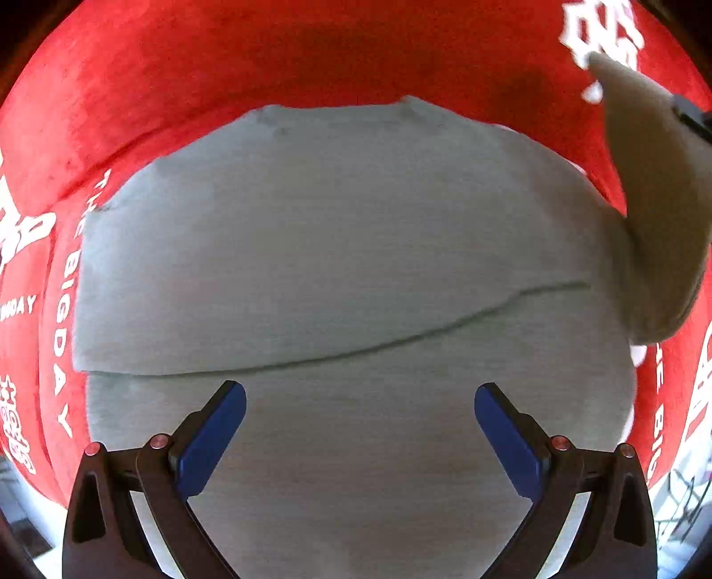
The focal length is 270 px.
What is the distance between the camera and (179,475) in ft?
0.175

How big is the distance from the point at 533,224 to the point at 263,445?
0.290 m

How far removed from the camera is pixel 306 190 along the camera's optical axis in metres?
0.203

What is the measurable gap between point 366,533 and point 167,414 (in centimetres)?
17.6

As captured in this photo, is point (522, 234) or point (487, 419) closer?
point (487, 419)

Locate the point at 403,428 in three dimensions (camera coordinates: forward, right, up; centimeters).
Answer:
(16.7, 3.2, -8.5)

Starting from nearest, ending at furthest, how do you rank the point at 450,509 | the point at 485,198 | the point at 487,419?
the point at 487,419 → the point at 450,509 → the point at 485,198

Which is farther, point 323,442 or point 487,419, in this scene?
point 323,442

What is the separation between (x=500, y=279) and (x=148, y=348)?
29.0cm

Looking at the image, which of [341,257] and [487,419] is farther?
[341,257]

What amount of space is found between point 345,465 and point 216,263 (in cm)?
17.1

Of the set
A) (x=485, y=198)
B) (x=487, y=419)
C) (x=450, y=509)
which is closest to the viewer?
(x=487, y=419)

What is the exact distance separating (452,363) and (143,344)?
24.5cm

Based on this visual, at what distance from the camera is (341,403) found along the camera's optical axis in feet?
0.562

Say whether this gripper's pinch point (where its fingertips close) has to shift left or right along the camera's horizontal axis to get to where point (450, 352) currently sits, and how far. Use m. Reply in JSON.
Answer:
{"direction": "right", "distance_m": 0.066}

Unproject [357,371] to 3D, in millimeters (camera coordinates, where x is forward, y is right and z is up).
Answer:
(177, 1, -47)

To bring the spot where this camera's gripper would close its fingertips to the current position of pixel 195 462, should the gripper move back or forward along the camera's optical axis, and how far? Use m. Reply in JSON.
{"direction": "back", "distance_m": 0.067}

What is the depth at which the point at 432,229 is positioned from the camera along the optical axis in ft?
0.659

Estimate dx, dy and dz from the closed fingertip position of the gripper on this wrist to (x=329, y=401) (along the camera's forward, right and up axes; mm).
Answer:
(41, -17, -32)

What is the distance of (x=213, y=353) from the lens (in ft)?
0.579

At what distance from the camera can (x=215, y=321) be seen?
0.591 ft

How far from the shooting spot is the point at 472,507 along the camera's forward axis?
0.151m

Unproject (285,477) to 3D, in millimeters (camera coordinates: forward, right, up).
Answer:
(157, -48, -122)

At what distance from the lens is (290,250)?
191 mm

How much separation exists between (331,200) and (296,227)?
0.035 meters

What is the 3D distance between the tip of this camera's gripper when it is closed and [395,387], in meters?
0.056

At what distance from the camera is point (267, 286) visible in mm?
185
